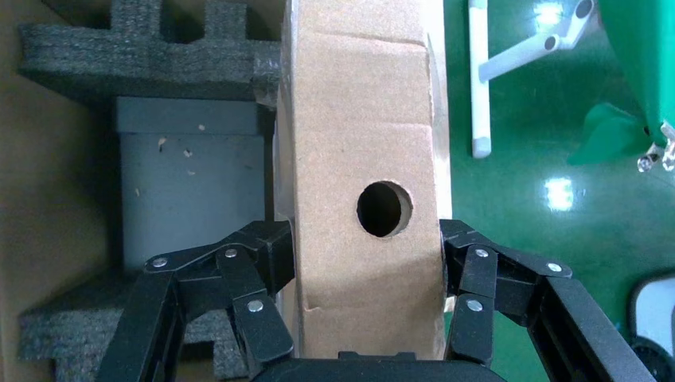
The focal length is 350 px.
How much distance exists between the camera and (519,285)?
10.7 centimetres

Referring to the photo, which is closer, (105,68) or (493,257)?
(493,257)

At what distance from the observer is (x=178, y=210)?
472mm

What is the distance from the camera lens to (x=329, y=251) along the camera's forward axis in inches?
4.48

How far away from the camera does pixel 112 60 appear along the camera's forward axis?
1.142 ft

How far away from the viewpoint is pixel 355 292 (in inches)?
4.52

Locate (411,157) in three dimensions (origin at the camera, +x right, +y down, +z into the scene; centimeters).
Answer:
(2.5, -1.3, 12.2)

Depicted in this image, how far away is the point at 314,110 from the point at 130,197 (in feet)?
1.44

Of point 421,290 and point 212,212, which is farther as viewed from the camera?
point 212,212

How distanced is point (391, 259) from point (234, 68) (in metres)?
0.33

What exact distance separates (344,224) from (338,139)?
29mm

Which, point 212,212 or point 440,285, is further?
point 212,212

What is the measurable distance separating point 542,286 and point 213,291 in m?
0.10

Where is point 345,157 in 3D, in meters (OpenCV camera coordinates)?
(0.002, -0.012, 0.117)

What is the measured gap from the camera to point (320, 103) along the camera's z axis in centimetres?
11.6

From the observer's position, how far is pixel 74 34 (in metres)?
0.34

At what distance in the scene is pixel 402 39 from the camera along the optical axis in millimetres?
124
